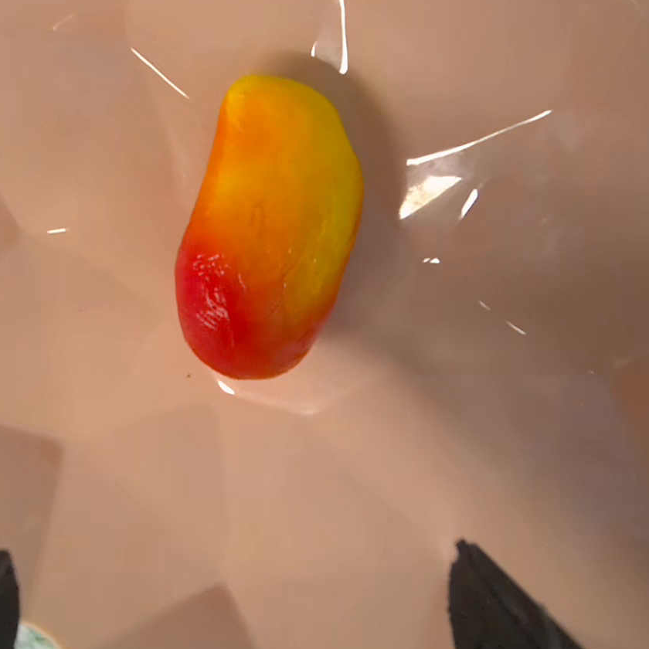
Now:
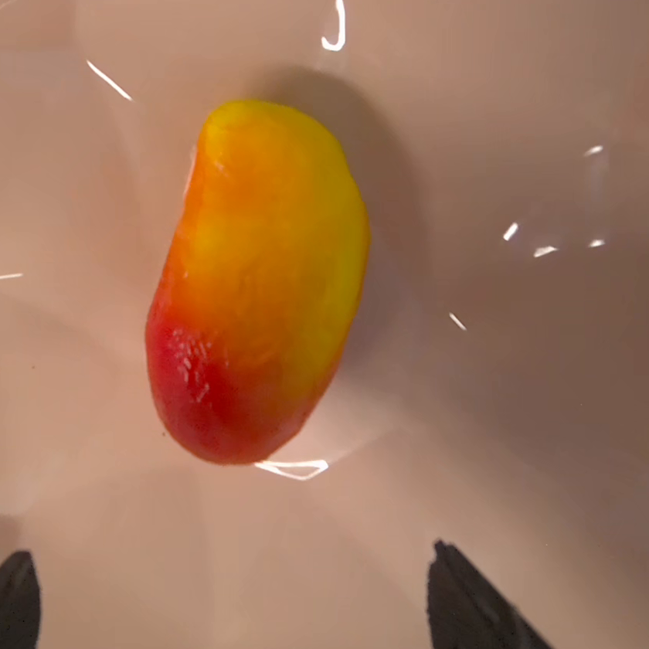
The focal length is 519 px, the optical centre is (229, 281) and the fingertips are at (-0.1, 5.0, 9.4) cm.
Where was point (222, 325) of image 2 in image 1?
[236, 248]
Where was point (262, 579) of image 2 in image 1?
[272, 505]
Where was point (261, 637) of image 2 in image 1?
[270, 555]
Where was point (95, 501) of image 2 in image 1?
[127, 432]
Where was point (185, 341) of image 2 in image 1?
[206, 263]
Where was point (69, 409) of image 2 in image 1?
[108, 349]
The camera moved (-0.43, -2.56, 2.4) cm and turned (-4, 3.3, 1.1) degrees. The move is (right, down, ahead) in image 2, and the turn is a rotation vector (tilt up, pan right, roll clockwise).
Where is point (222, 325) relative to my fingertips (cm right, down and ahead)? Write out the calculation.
Same point in image 1: (236, 248)
Lens distortion: small
Without the rotation = (236, 248) rotated by (4, -3.3, -1.1) degrees = (205, 212)
Disparity in y = 212 − 325 = -113 px
Pixels from centre = 212 − 281 = -69 px
Depth = (focal length × move down − pixels from centre × move ahead) ÷ disparity = (519 × (-2.56) − (-69) × 2.4) ÷ (-113) = (-1328.64 − (-165.6)) ÷ (-113) = -1163.04 ÷ (-113) = 10.3 cm
Right of the camera = (x − centre x) × depth ÷ focal length = (222 − 229) × 10.3 ÷ 519 = -0.1 cm
Down from the camera = (y − centre y) × depth ÷ focal length = (325 − 281) × 10.3 ÷ 519 = 0.9 cm
Offset = (right, down, depth) − fingertips = (-0.1, 0.9, 10.3) − (-0.1, 5.0, 9.4) = (0.0, -4.1, 0.9) cm
Between the fingers? no
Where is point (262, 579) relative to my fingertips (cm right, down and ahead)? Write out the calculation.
Same point in image 1: (272, 505)
Lens distortion: small
Without the rotation = (272, 505) rotated by (4, -3.3, -1.1) degrees = (245, 462)
Disparity in y = 462 − 579 = -117 px
Pixels from centre = 462 − 281 = 181 px
Depth = (focal length × move down − pixels from centre × move ahead) ÷ disparity = (519 × (-2.56) − 181 × 2.4) ÷ (-117) = (-1328.64 − 434.4) ÷ (-117) = -1763.04 ÷ (-117) = 15.1 cm
Right of the camera ≈ 0.9 cm
Down from the camera ≈ 8.2 cm
Offset = (right, down, depth) − fingertips = (0.9, 8.2, 15.1) − (-0.1, 5.0, 9.4) = (1.0, 3.2, 5.7) cm
Between the fingers? no
